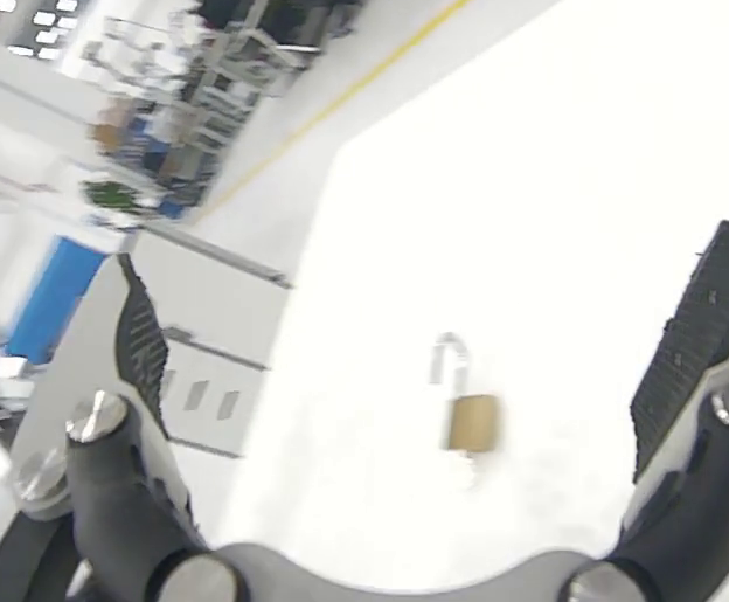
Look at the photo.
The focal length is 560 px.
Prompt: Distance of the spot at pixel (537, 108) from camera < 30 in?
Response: Yes.

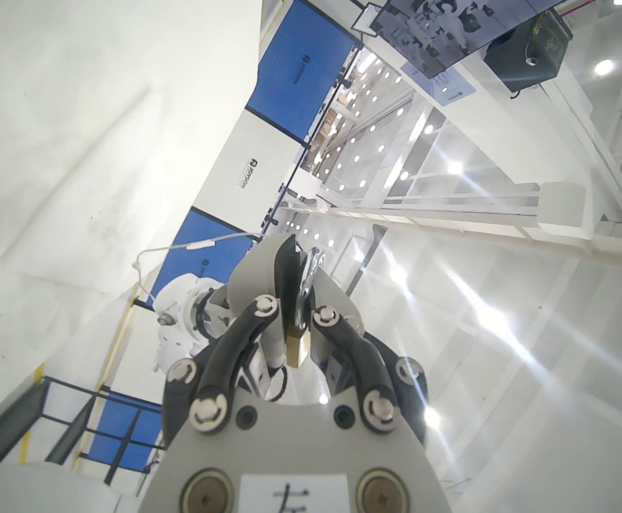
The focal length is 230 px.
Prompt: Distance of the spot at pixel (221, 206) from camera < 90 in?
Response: No.

